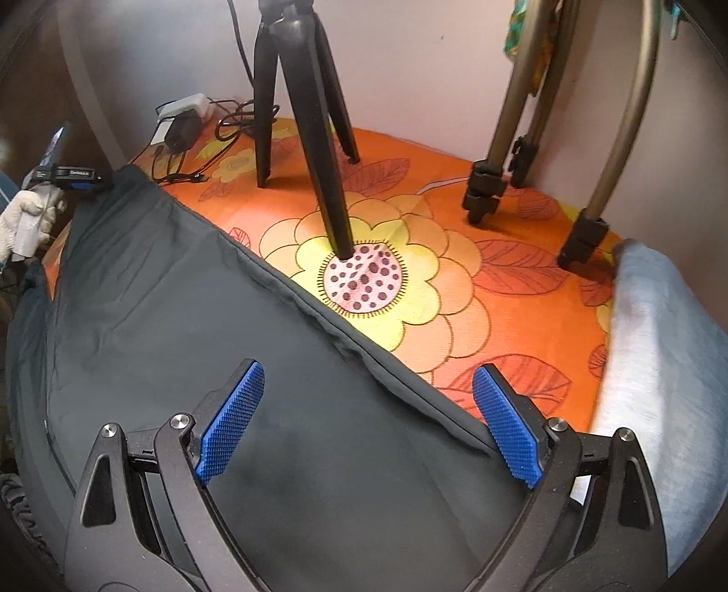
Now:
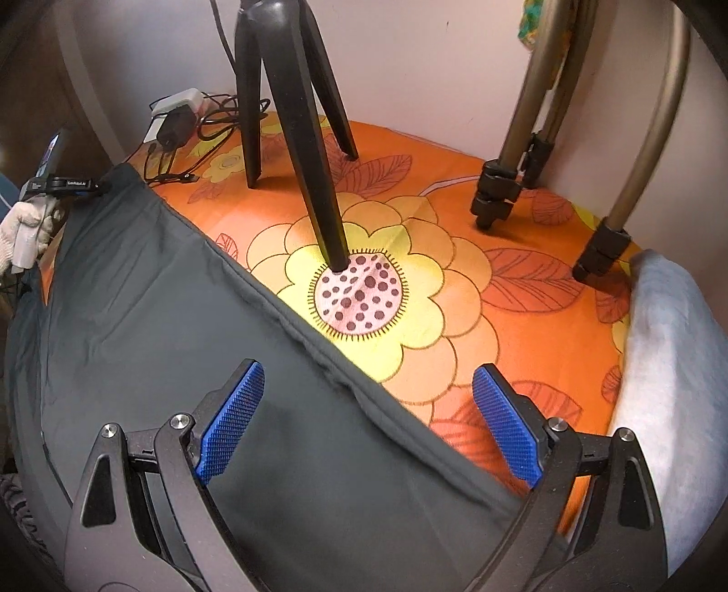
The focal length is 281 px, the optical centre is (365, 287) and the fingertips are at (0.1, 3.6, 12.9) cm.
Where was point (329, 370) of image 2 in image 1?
[340, 340]
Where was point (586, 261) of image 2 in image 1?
[569, 249]
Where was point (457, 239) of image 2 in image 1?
[451, 232]
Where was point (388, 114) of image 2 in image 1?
[387, 121]
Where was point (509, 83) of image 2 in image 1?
[498, 91]
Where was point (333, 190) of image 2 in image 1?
[341, 186]
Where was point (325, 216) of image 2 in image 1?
[334, 209]
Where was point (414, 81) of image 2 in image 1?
[411, 90]
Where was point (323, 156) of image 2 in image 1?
[333, 156]
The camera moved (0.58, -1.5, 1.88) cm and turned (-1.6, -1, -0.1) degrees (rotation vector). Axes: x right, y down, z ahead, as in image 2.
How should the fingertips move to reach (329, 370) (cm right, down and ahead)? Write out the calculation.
Same point in image 1: (340, 340)
Lens distortion: small
With the camera's turn undone = (340, 340) rotated by (1.6, 1, 0.1) degrees = (345, 332)
Parallax in y = 332 - 370 = -38 px
Pixels from centre = 332 - 287 = 45 px
Depth = (focal length × move down - pixels from centre × move ahead) / parallax = (281 × (-1.5) - 45 × 1.88) / (-38) = (-421.5 - 84.6) / (-38) = -506.1 / (-38) = 13.3 cm
Right of the camera ≈ -1.7 cm
Down from the camera ≈ 4.1 cm
From the fingertips = (right, down, depth) - fingertips = (-1.7, 4.1, 13.3) - (0.1, 3.6, 12.9) = (-1.8, 0.5, 0.4) cm
Between the fingers? yes
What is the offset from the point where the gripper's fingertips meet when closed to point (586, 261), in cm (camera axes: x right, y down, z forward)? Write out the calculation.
Same point in image 1: (569, 249)
Lens distortion: too large to triangulate
Depth by eye ≈ 14.8 cm
Right of the camera ≈ 15.2 cm
Down from the camera ≈ -1.8 cm
From the fingertips = (right, down, depth) - fingertips = (15.2, -1.8, 14.8) - (0.1, 3.6, 12.9) = (15.1, -5.4, 1.9) cm
Between the fingers? no
